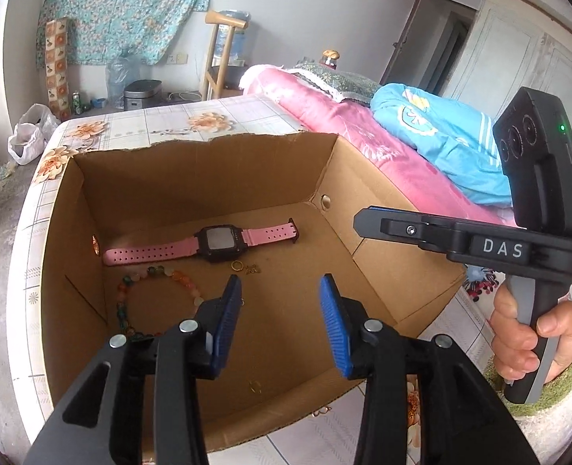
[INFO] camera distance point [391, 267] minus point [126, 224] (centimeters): 3.4
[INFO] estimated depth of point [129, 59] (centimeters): 108.8
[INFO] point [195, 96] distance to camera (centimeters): 164.9
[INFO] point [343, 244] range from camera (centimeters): 31.6
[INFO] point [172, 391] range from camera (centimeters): 4.8
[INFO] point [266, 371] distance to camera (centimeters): 18.8
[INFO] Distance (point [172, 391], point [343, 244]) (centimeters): 28.9
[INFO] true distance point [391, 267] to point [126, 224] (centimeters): 30.3
